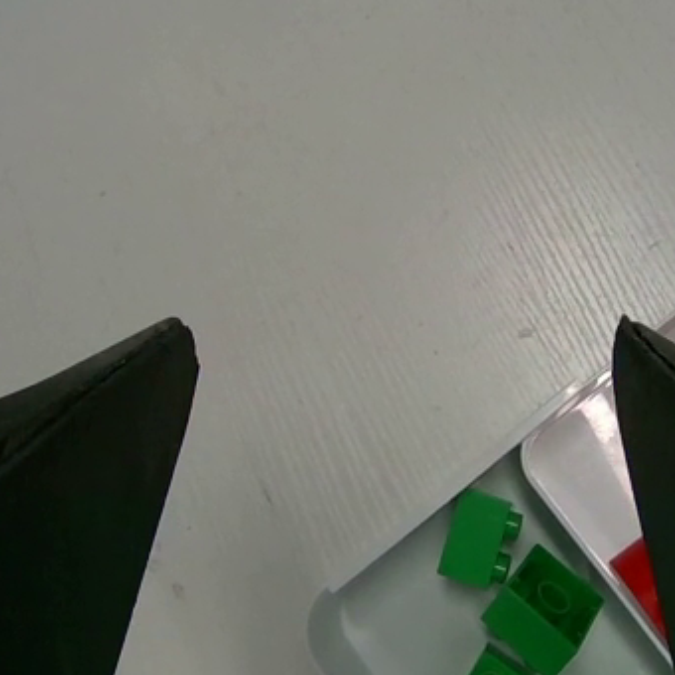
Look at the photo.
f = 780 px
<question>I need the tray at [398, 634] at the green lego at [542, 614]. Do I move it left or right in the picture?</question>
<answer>right</answer>
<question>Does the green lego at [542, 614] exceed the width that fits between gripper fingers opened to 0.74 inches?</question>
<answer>Yep.</answer>
